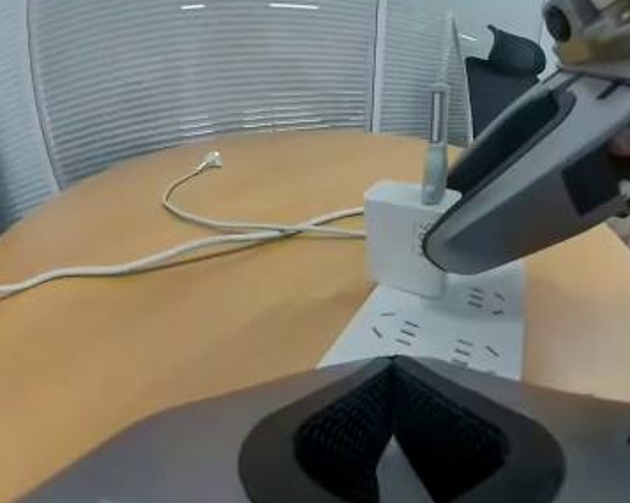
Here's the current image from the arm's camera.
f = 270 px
Q1. Estimate the camera's range to pixel 322,48.
[a] 173 mm
[b] 720 mm
[c] 353 mm
[d] 85 mm
A1. b

Q2. What distance separates pixel 320,246 from the camera?
[a] 168 mm
[b] 115 mm
[c] 245 mm
A2. c

Q3. Given pixel 187,380 and pixel 480,263, return the one closer to the camera.
[a] pixel 480,263
[b] pixel 187,380
A3. a

Q4. How far does pixel 251,92 lie from the point of view of this shot?
[a] 357 mm
[b] 81 mm
[c] 749 mm
[d] 170 mm
A4. c

Q5. From where the camera stands, is pixel 556,214 or pixel 373,341 closer?
[a] pixel 373,341
[b] pixel 556,214
A5. b

Q6. how far between pixel 251,92 and pixel 373,341
[a] 842 mm
[b] 1772 mm
[c] 3731 mm
A6. a

